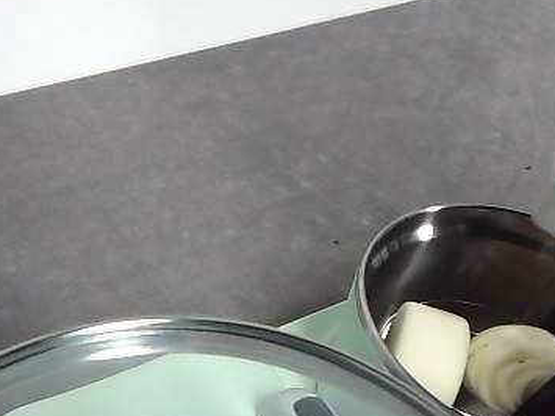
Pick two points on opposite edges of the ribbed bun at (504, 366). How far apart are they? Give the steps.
True size ≈ 4.8 cm
Endpoints: (475, 396), (541, 330)
Size in the image = √((541 - 475)² + (396 - 330)²) = 93 px
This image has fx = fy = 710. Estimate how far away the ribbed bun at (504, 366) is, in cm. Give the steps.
Distance = focal length × true size / size in the image = 710 × 4.8 / 93 = 36.6 cm
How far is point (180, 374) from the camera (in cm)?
18.2
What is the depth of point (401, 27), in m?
0.79
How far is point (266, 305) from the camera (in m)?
0.52
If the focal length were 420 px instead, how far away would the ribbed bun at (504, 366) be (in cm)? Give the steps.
Distance = focal length × true size / size in the image = 420 × 4.8 / 93 = 21.7 cm
